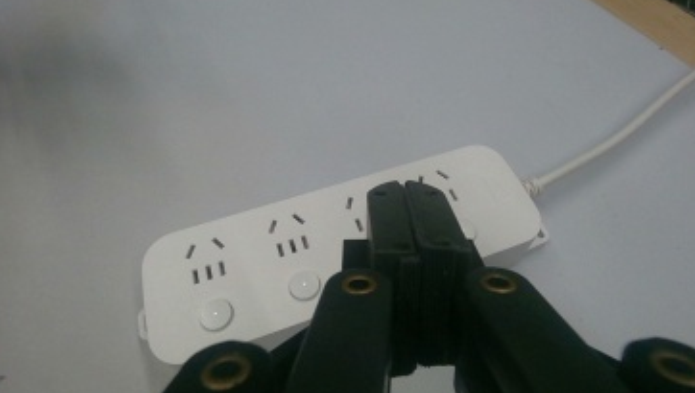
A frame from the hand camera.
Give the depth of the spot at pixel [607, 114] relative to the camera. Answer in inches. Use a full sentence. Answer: From the viewpoint of this photo, the spot at pixel [607, 114] is 11.6 in away.
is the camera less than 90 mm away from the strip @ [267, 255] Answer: no
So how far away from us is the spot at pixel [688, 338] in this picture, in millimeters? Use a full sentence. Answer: The spot at pixel [688, 338] is at a depth of 213 mm.
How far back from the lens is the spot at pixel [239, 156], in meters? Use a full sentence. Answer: The spot at pixel [239, 156] appears at a camera distance of 0.280 m.
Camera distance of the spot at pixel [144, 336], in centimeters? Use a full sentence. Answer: Relative to the camera, the spot at pixel [144, 336] sits at a depth of 20.8 cm.
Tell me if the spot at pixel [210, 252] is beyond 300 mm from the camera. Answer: no
